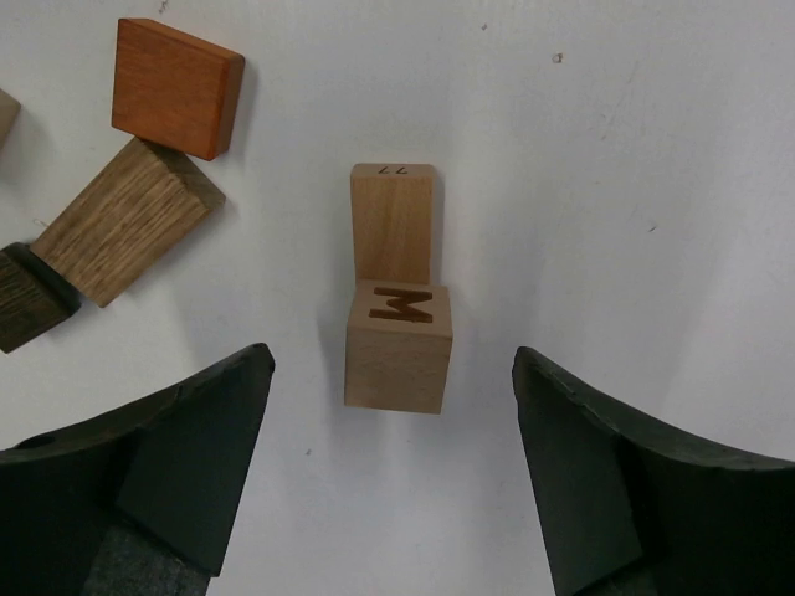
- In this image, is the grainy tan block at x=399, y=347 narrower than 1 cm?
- no
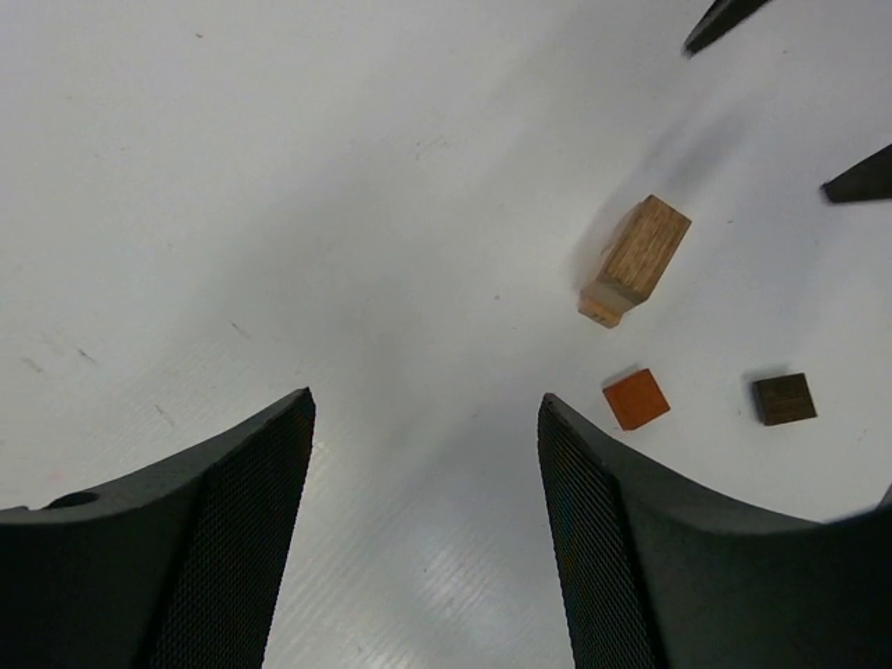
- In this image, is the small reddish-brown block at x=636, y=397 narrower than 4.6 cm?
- yes
